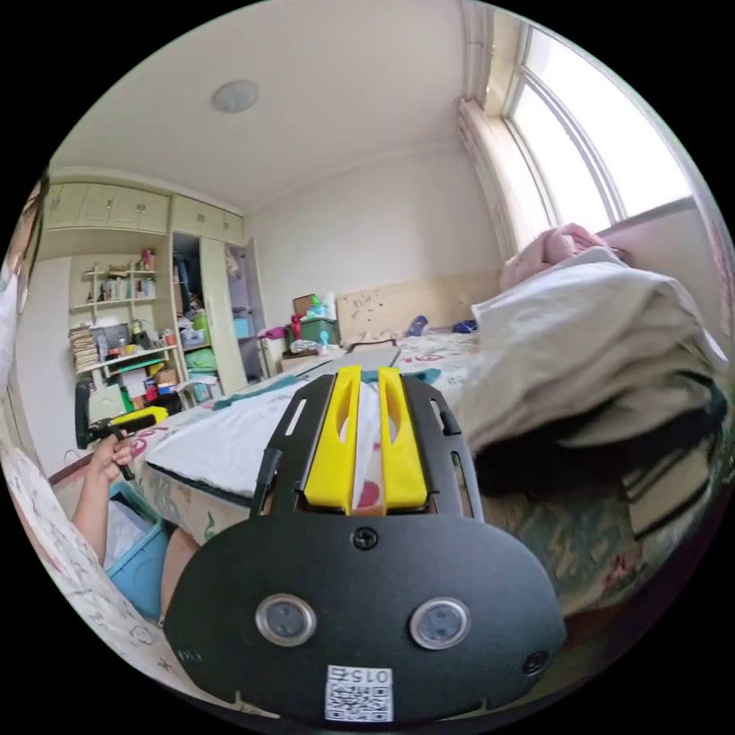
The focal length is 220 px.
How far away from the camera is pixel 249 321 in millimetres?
3810

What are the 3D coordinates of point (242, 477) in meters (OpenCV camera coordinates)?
(-0.223, 0.191, 0.338)

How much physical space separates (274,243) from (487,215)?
3.62 meters

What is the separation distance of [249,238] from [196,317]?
1.94m

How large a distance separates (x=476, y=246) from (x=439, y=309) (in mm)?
1141

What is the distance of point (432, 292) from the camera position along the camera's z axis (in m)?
2.95

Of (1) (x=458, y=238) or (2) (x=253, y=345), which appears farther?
(2) (x=253, y=345)

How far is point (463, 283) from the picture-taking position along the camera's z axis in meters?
2.80

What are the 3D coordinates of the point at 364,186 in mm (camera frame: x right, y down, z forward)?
(29, -3038, 2743)

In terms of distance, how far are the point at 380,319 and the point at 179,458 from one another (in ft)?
10.12

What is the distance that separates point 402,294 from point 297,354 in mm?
1763

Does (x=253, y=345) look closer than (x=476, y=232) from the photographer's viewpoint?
No

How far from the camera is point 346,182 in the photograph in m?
2.79

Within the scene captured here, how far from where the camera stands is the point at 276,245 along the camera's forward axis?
3384 millimetres

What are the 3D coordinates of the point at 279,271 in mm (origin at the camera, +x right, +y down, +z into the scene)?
(-1505, -1850, 3501)

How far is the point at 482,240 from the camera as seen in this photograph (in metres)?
2.56

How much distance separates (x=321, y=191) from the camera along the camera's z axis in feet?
9.59

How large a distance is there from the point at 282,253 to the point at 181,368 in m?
2.55

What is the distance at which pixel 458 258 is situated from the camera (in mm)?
2740

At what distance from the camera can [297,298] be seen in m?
3.54
